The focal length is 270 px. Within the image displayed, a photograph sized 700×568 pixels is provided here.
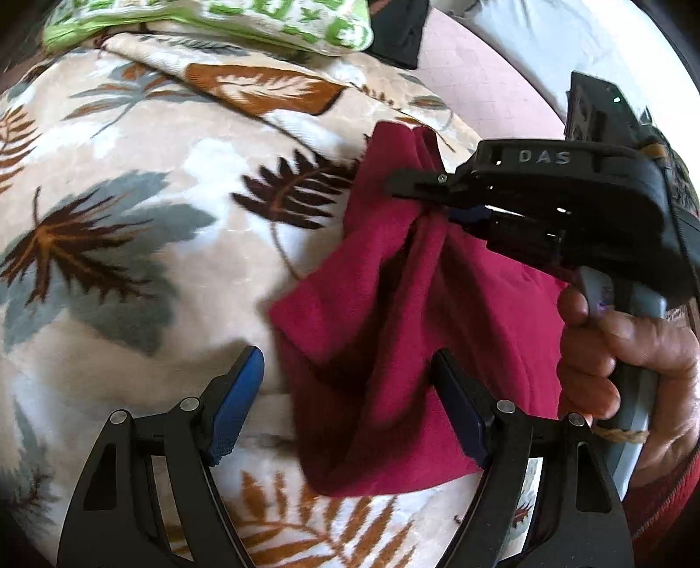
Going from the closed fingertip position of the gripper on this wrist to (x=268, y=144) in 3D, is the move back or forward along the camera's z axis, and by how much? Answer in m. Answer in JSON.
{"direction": "forward", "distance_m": 0.048}

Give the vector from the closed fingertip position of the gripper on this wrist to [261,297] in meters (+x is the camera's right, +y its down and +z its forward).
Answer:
(-0.043, -0.029, 0.002)

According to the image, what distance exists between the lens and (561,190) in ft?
0.232

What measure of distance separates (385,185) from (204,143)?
0.130m

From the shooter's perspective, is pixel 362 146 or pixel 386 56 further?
pixel 386 56

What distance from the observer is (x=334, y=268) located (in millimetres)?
131

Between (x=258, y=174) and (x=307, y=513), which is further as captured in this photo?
(x=258, y=174)

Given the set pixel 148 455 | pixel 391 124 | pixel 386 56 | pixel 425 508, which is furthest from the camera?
pixel 386 56

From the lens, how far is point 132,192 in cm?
11.6

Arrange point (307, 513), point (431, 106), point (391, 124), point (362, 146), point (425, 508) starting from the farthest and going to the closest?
point (431, 106), point (362, 146), point (391, 124), point (425, 508), point (307, 513)

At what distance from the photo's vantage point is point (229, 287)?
12.5cm

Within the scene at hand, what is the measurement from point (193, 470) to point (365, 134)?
28.6 cm

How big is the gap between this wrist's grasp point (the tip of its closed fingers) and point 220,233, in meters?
0.093

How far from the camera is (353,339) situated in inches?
4.84

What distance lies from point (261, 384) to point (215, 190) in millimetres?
114

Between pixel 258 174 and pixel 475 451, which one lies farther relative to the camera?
pixel 258 174

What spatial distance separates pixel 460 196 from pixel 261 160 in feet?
0.439

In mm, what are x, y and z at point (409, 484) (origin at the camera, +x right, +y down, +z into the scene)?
(26, 83, 88)

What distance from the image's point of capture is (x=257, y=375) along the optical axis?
10.5 cm

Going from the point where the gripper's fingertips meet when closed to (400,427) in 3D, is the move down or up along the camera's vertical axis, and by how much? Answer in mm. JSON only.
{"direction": "down", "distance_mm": 22}

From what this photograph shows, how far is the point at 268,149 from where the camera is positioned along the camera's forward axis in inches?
6.95

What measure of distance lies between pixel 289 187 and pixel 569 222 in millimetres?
168

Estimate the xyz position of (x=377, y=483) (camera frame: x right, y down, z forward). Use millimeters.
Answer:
(12, 78, 86)

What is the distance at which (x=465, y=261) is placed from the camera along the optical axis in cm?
16.4

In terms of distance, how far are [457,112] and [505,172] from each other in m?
0.394

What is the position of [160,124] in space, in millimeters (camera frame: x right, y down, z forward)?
(-141, -123, 140)

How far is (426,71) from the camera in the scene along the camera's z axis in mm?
313
